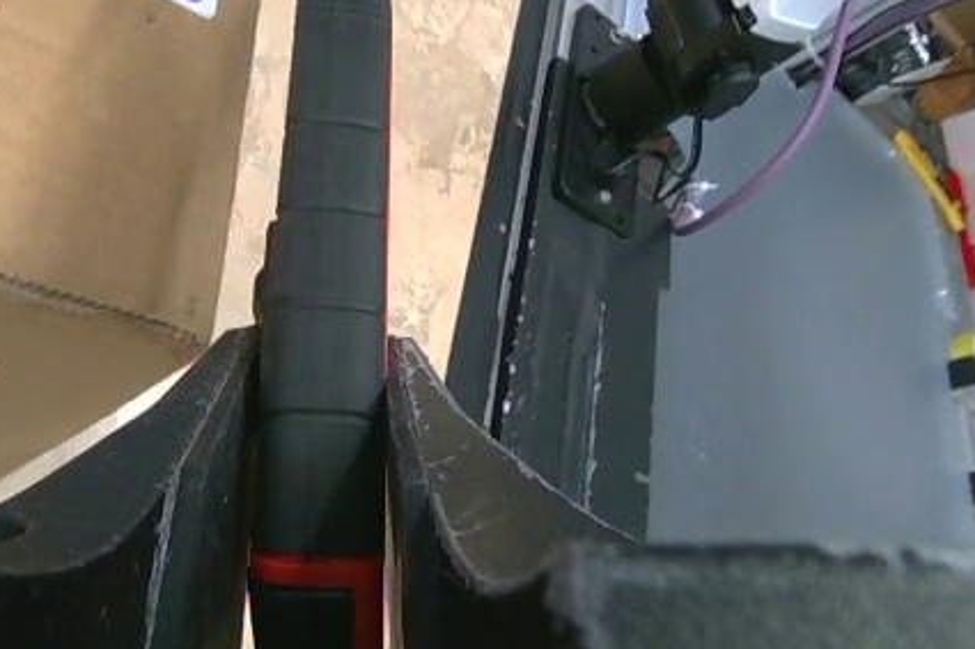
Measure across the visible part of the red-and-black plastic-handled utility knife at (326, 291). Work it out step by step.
Real size ≈ 1.8 cm
Endpoints: (257, 290), (385, 292)
Size in the image = √((385 − 257)² + (292 − 290)²) = 128 px
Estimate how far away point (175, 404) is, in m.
0.107
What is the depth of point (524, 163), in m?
0.591
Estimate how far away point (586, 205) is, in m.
0.591
